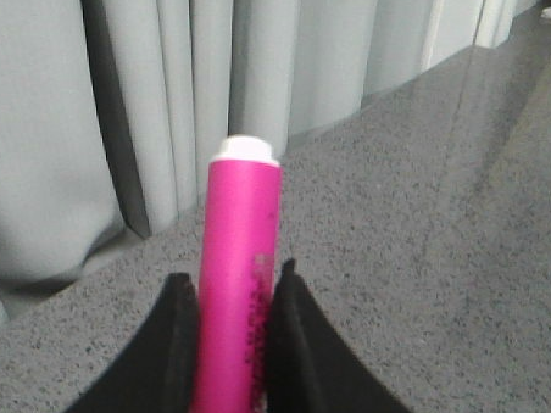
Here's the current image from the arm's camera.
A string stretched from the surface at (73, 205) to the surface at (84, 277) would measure 4.6 cm.
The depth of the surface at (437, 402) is 30.6 cm.
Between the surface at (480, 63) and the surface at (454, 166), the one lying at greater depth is the surface at (480, 63).
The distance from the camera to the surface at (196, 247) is 38.0 cm.
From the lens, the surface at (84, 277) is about 37.0 cm away.
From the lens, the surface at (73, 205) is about 37.6 cm away.
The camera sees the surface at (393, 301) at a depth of 35.7 cm.
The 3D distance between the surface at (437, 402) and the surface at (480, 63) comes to 45.2 cm.
